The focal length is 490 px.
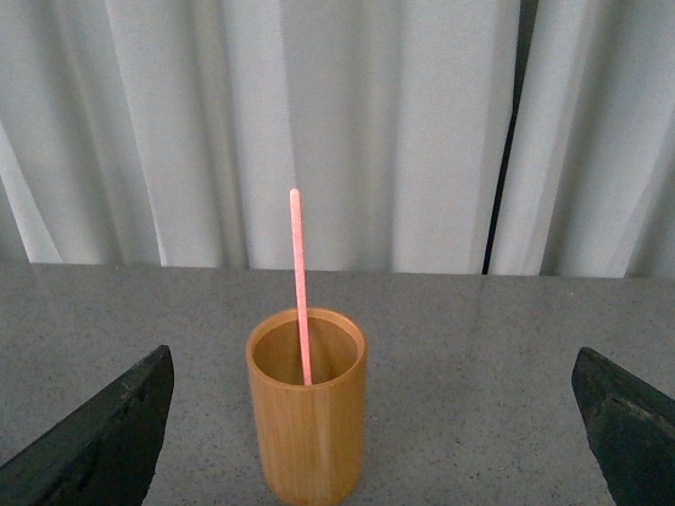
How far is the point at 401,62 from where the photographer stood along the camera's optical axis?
51.6 cm

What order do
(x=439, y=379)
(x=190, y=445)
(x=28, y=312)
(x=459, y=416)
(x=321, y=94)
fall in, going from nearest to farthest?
(x=190, y=445) < (x=459, y=416) < (x=439, y=379) < (x=321, y=94) < (x=28, y=312)

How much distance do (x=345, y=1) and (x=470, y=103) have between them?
0.551ft

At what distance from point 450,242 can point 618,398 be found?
541 millimetres

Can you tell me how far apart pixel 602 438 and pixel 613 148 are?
567 mm

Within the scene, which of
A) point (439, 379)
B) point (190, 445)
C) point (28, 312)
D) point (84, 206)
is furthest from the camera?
point (84, 206)

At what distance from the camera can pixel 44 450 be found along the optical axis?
0.07 meters

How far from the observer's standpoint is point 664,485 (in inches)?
3.06

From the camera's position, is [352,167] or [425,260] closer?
[352,167]

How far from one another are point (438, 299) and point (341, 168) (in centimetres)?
19.5

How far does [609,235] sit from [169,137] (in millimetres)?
549

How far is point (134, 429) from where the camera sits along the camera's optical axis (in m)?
0.08

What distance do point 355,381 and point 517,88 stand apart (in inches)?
15.94

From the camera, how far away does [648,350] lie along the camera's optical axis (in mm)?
517

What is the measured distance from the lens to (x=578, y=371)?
0.10 m

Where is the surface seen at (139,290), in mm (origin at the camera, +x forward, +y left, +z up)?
(603, 249, -47)

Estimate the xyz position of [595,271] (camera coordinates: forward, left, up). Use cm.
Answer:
(64.1, -33.8, -2.4)

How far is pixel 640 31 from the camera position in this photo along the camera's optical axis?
1.656 feet

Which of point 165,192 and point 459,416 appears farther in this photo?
point 165,192

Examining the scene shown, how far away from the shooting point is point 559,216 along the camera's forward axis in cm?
63.6

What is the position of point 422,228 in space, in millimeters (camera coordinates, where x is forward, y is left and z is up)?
(611, -106, 31)

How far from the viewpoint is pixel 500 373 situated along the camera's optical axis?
484 mm

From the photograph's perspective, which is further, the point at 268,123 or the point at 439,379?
the point at 268,123
